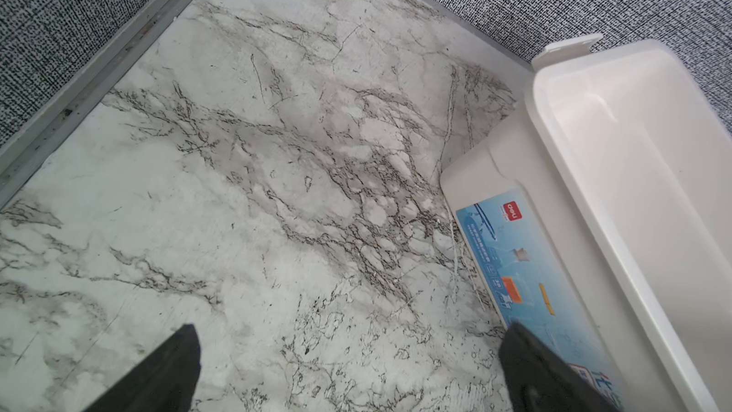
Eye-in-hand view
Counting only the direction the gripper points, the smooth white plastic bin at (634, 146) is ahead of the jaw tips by 0.26 m.
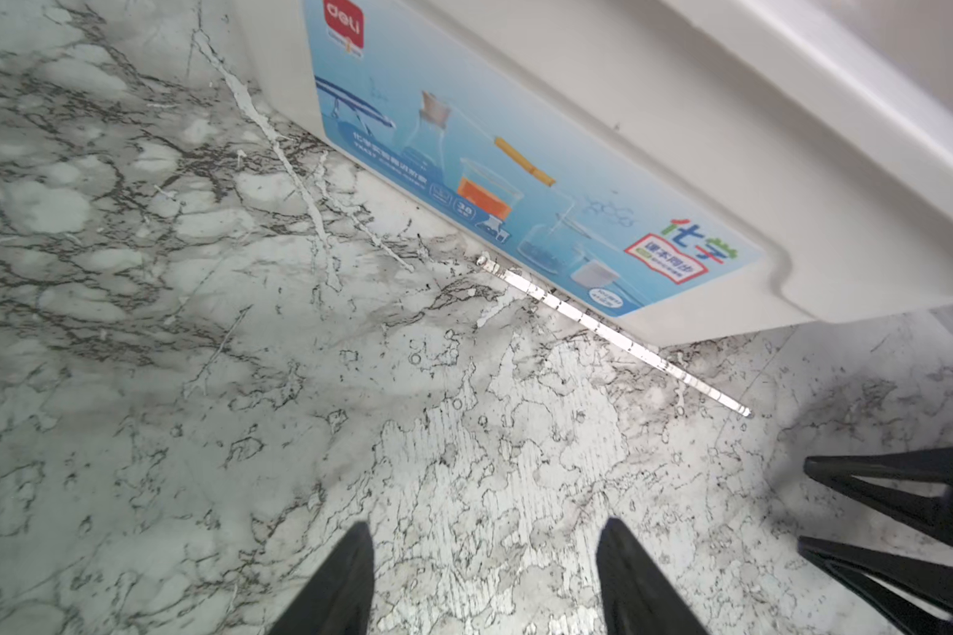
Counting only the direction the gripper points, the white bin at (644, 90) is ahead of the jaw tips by 0.06 m.
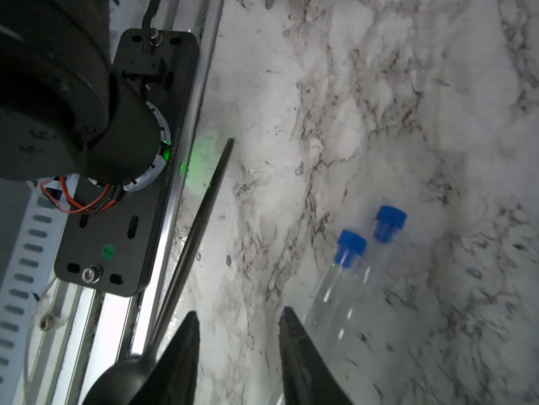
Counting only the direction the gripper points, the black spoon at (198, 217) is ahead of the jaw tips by 0.08 m.
